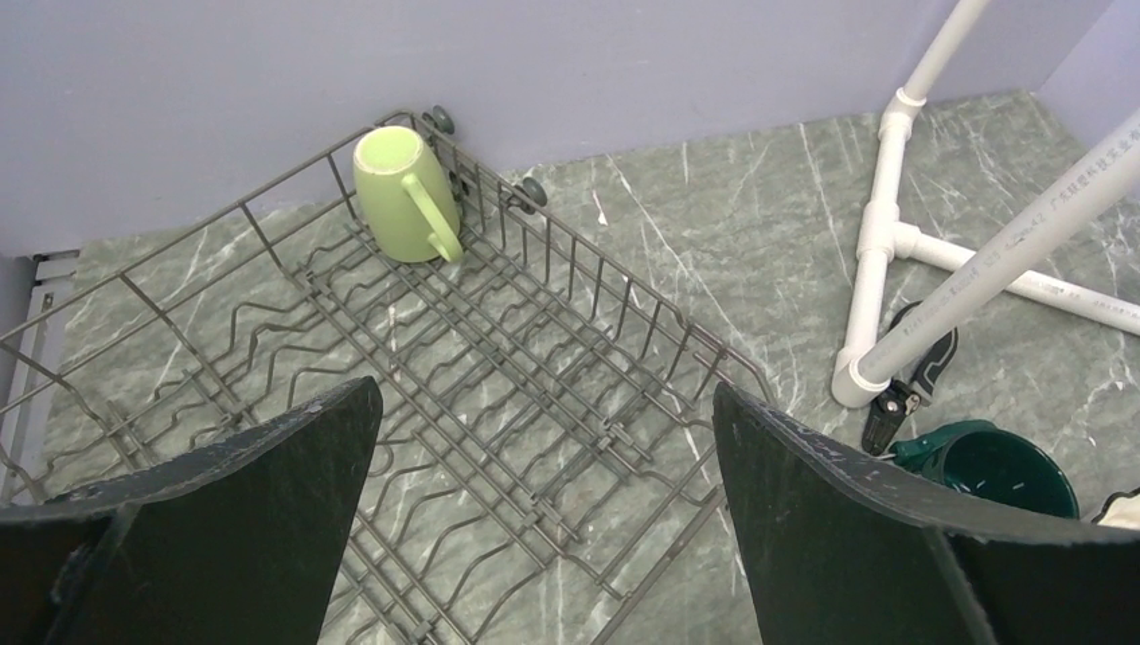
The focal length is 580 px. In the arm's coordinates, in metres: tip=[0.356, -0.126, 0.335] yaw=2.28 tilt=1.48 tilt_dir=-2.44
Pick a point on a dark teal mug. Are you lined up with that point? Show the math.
Dark teal mug: pixel (995, 465)
Spot straight below the gripper: (535, 599)
Offset right in the image: about 0.333 m
Offset up in the image: about 0.086 m
Image right, in the arm's axes = (cos(yaw), sin(yaw)) = (cos(2.28), sin(2.28)) = (-0.651, 0.759)
Image up, in the arm's axes = (-sin(yaw), cos(yaw)) = (-0.759, -0.651)
Move = offset right * image right + offset up * image up = 0.333 * (-0.651, 0.759) + 0.086 * (-0.759, -0.651) = (-0.282, 0.197) m
Target = tip + move = (0.356, -0.126) + (-0.282, 0.197) = (0.074, 0.071) m
Length of the move = sqrt((-0.282)^2 + 0.197^2) = 0.344 m
Lined up (within 0.02 m)? 0.344 >= 0.02, so no
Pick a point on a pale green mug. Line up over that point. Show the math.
Pale green mug: pixel (402, 196)
Spot straight below the gripper: (535, 599)
Offset right in the image: about -0.123 m
Offset up in the image: about 0.287 m
Image right, in the arm's axes = (cos(yaw), sin(yaw)) = (cos(2.28), sin(2.28)) = (-0.651, 0.759)
Image up, in the arm's axes = (-sin(yaw), cos(yaw)) = (-0.759, -0.651)
Move = offset right * image right + offset up * image up = -0.123 * (-0.651, 0.759) + 0.287 * (-0.759, -0.651) = (-0.138, -0.280) m
Target = tip + move = (0.356, -0.126) + (-0.138, -0.280) = (0.218, -0.406) m
Length of the move = sqrt((-0.138)^2 + (-0.280)^2) = 0.312 m
Lined up already (within 0.02 m)? 0.312 >= 0.02, so no
